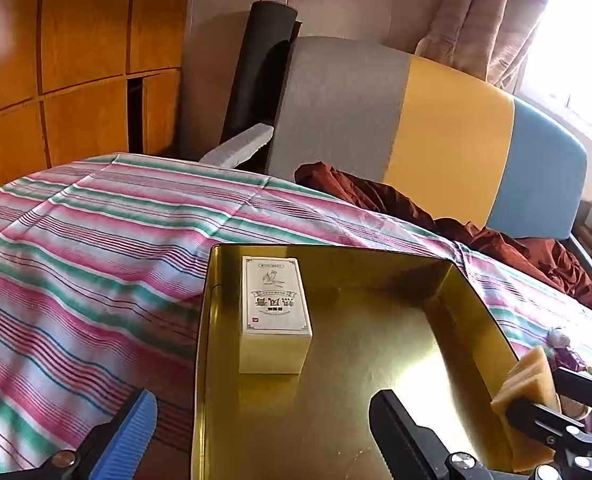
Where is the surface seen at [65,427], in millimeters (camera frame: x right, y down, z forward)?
(-171, 132, 167)

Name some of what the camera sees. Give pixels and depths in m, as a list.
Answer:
- white box [275, 312]: 0.246 m

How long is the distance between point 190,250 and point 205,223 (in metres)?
0.063

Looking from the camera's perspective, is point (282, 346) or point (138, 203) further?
point (138, 203)

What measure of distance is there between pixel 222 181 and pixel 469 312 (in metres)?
0.441

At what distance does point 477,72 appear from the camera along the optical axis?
939 millimetres

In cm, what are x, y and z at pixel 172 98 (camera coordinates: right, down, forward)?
(-48.7, -61.5, 121.5)

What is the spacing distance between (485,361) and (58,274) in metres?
0.479

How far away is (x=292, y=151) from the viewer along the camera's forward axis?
3.480ft

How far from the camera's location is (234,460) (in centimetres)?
18.2

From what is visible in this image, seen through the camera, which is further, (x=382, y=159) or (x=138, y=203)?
(x=382, y=159)

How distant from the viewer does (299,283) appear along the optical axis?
27.9 centimetres

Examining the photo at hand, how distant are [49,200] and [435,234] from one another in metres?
0.669

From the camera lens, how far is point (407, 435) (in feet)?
0.256

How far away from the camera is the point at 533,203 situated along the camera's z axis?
91.9 centimetres

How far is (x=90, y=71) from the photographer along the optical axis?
74.0cm

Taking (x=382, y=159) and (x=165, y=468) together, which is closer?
(x=165, y=468)

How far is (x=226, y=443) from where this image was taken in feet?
0.631
